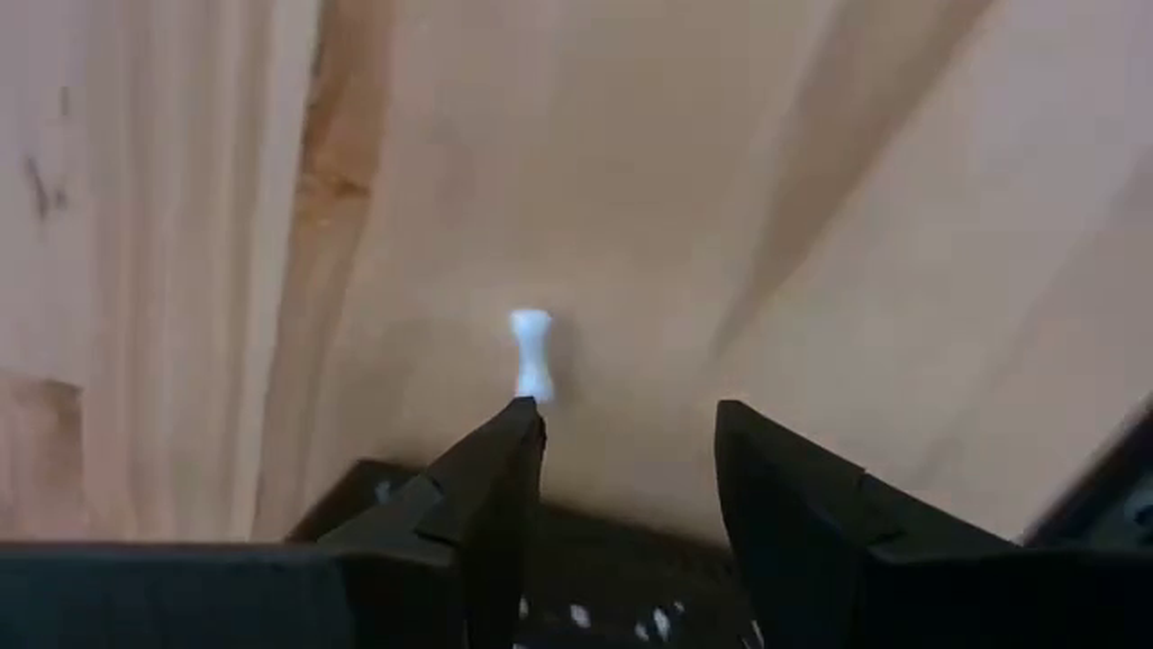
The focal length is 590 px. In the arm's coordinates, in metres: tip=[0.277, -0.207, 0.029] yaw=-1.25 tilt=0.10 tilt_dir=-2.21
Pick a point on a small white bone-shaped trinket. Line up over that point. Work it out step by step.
Small white bone-shaped trinket: at (528, 348)
Spot straight below the gripper: (613, 343)
Error right in the picture ≈ -0.020 m
Error up in the picture ≈ -0.001 m
Picture right, in the arm's axes = (cos(yaw), sin(yaw)) = (cos(-1.25), sin(-1.25)) = (0.315, -0.949)
Picture up, in the arm's axes = (-sin(yaw), cos(yaw)) = (0.949, 0.315)
Move = error right × picture right + error up × picture up = -0.020 × (0.315, -0.949) + (-0.001) × (0.949, 0.315) = (-0.007, 0.019) m
New position = tip + move = (0.277, -0.207) + (-0.007, 0.019) = (0.270, -0.188) m
Distance to move = √((-0.007)² + 0.019²) = 0.02025 m
Lined up before moving (within 0.02 m)? 0.02025 ≥ 0.02, so no
